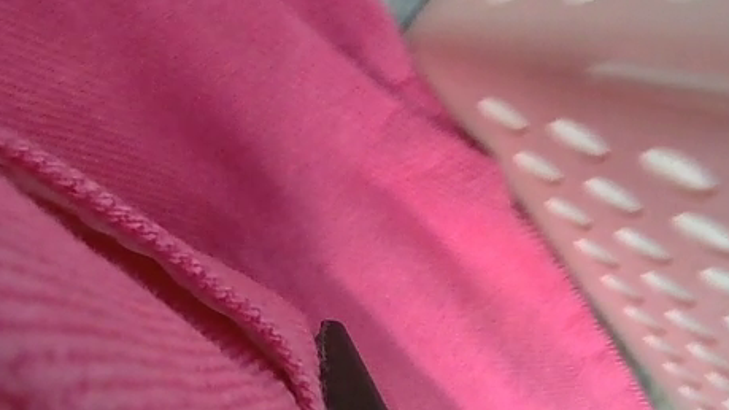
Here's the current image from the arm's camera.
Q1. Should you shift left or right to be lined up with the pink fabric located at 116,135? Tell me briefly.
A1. Left.

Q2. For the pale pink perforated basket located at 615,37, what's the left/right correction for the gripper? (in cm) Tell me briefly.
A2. Should be 4.1 centimetres right.

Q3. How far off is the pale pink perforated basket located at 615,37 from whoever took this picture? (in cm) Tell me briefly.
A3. Roughly 8.2 centimetres from the viewpoint.

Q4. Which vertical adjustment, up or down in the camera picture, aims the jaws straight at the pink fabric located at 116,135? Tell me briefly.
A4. Go up.

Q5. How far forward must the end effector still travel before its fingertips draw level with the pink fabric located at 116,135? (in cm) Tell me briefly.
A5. I'd say 1.8 centimetres.

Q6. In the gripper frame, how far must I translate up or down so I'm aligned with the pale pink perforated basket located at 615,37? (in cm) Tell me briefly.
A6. Roughly 4.8 centimetres up.

